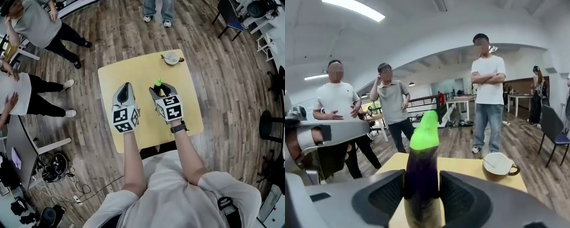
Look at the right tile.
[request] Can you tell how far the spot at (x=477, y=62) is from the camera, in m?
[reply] 1.090 metres
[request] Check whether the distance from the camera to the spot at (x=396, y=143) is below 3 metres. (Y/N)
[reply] Y
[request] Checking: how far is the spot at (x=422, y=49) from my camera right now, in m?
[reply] 2.424 metres
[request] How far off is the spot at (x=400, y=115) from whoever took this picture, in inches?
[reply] 50.2 inches
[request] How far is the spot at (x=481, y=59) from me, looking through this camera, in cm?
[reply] 104.0 centimetres
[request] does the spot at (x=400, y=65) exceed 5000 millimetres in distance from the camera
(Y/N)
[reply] N
